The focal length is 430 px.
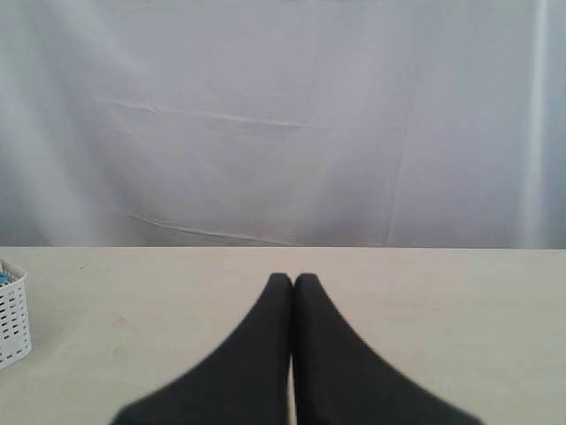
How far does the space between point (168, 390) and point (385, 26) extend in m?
0.790

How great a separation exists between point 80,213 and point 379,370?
1005 millimetres

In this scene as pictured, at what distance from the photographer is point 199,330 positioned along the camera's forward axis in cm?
51.0

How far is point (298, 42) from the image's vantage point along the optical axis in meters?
0.789

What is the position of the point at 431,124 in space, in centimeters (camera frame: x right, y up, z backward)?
(28.0, 13.5, -82.4)

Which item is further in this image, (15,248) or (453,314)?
(15,248)

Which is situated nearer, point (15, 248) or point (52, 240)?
point (15, 248)

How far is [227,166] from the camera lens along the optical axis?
0.912m

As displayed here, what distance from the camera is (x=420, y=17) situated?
2.449 feet

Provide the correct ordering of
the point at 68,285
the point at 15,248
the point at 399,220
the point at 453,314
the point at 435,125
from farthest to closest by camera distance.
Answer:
1. the point at 399,220
2. the point at 435,125
3. the point at 15,248
4. the point at 68,285
5. the point at 453,314

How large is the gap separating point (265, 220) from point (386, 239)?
0.264 m

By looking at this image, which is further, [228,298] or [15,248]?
[15,248]

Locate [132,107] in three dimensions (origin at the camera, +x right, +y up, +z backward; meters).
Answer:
(-0.297, 0.175, -0.865)

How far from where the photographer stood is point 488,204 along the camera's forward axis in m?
0.883

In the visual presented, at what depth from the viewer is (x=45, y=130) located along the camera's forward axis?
0.888 metres

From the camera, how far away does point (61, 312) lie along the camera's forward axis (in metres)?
0.555

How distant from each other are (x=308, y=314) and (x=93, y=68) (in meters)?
0.868

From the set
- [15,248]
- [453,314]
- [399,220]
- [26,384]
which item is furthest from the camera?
[399,220]

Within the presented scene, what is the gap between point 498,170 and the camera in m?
0.852

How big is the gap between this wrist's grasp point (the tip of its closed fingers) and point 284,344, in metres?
0.040

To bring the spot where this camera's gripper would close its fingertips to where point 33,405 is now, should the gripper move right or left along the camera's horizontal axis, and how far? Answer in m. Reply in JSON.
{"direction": "left", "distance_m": 0.233}

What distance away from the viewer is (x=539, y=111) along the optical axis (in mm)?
796

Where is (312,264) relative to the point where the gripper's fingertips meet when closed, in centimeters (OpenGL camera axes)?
(4.4, -6.9, -53.8)

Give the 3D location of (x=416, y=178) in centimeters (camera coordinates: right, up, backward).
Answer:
(26.9, 3.5, -87.5)

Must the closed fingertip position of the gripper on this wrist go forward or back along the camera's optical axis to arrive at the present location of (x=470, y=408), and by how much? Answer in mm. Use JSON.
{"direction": "forward", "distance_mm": 278}

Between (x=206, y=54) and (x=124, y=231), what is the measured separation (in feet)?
1.451

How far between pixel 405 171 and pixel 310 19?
342mm
